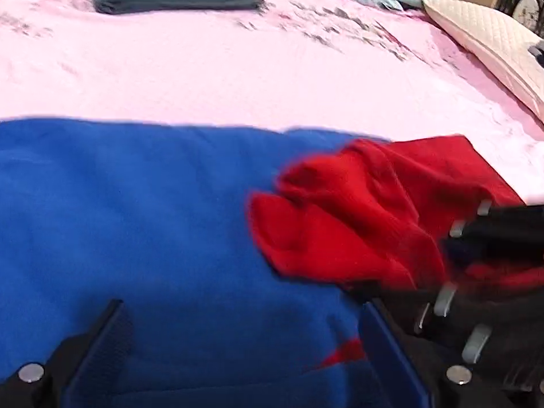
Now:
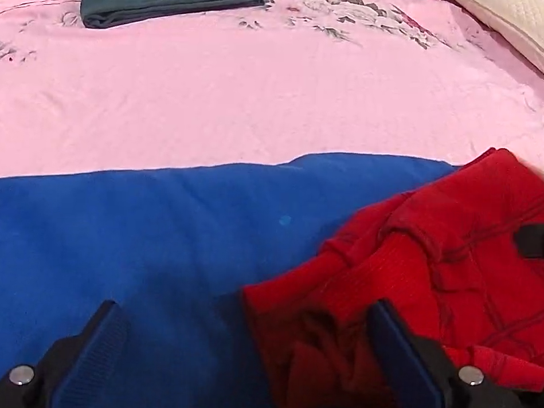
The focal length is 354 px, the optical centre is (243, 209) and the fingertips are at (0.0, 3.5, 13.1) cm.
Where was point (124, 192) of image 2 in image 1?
[147, 139]
